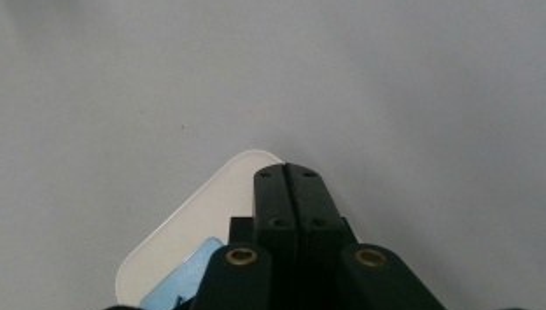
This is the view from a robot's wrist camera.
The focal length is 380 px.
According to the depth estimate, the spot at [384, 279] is 6.4 cm from the camera.
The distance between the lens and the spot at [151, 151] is 16.5 cm.
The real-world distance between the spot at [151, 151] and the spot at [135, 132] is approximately 1.3 cm.
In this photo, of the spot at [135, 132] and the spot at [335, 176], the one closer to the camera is the spot at [335, 176].
